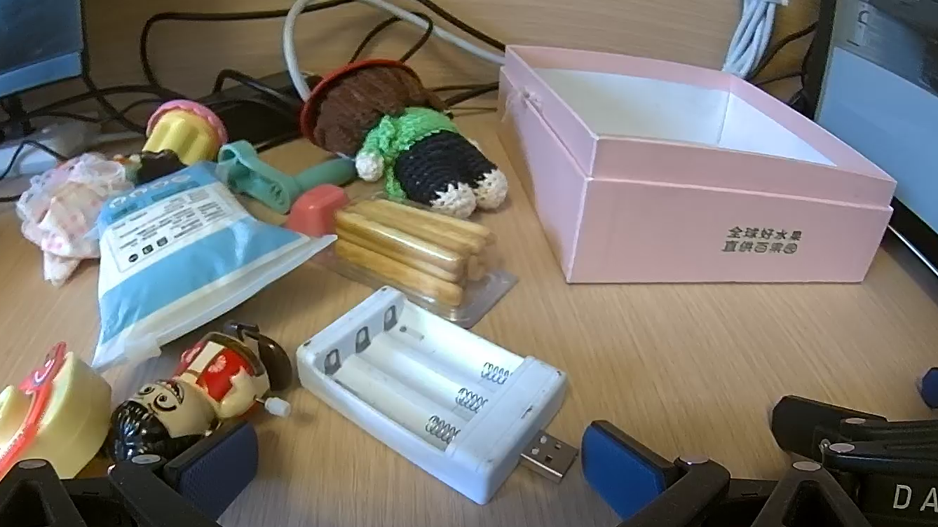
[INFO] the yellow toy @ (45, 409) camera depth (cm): 11.6
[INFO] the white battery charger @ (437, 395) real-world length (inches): 3.5
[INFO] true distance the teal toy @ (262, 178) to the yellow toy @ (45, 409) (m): 0.189
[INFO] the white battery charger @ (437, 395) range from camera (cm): 16.5
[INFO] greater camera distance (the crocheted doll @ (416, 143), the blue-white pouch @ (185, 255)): crocheted doll
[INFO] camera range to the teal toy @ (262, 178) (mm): 277
